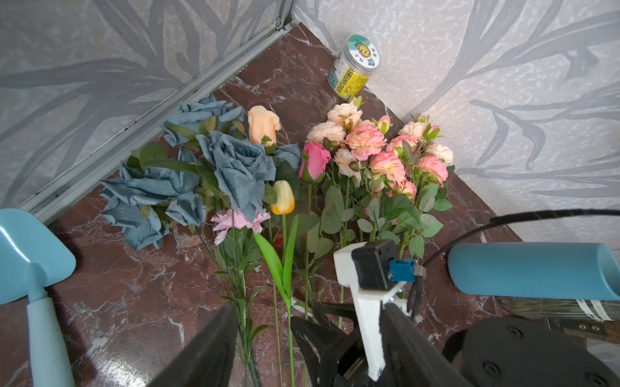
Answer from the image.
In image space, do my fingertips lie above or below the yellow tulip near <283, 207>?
below
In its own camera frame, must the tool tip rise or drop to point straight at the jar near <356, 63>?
up
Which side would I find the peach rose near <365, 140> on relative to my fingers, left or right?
right
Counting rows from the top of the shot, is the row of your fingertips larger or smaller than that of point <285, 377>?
smaller
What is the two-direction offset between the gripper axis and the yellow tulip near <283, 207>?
3.5 cm to the left, then 6.2 cm down
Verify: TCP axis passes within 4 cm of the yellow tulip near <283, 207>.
nope
